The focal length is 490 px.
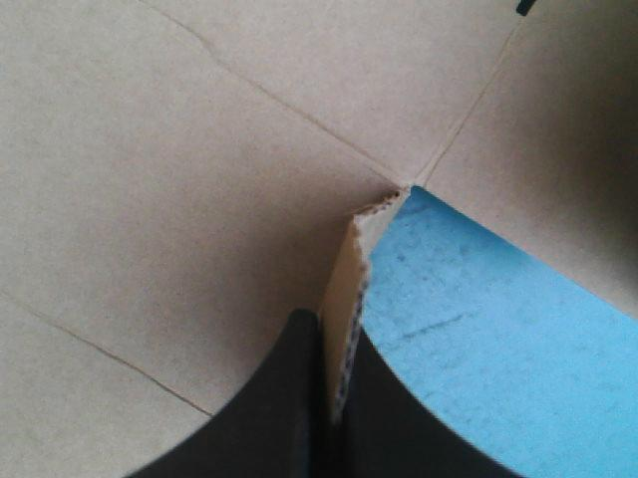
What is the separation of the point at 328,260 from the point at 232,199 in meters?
0.041

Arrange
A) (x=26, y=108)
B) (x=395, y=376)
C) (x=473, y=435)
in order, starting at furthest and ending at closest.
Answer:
(x=473, y=435)
(x=26, y=108)
(x=395, y=376)

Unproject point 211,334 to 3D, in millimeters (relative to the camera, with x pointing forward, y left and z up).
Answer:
(179, 38, -43)

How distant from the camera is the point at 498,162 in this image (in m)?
0.181

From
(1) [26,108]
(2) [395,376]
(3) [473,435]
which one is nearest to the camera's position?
(2) [395,376]

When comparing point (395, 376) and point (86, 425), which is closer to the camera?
point (395, 376)

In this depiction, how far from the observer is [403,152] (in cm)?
17.5

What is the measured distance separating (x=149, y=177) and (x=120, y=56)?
0.040m

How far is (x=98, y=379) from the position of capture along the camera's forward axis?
176 millimetres

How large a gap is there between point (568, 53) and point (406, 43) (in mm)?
60

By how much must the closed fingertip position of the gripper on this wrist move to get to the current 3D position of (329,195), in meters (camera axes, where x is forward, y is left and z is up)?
(0.052, -0.003, 0.039)

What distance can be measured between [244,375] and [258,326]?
0.064 feet

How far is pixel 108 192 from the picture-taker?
167mm

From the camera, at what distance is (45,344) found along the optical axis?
6.78 inches

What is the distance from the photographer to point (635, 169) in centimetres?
18.6

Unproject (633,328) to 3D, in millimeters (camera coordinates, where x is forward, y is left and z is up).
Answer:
(211, -134, -48)

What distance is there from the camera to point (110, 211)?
0.552 feet

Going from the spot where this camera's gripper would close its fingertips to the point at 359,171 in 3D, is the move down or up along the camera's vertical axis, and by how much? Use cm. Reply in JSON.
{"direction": "up", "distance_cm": 4.8}

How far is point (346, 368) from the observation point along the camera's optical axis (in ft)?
0.293

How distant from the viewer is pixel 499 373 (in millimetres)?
204

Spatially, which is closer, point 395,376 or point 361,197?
point 395,376

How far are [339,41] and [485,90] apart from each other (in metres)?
0.055

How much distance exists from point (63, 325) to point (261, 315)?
0.223ft

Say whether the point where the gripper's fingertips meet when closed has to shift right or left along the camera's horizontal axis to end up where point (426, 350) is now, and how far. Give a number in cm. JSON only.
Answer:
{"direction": "right", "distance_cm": 4.2}

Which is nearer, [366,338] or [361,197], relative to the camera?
[366,338]

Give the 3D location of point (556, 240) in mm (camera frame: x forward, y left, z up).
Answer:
(189, -91, -9)

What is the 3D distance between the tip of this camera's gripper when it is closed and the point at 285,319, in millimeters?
61
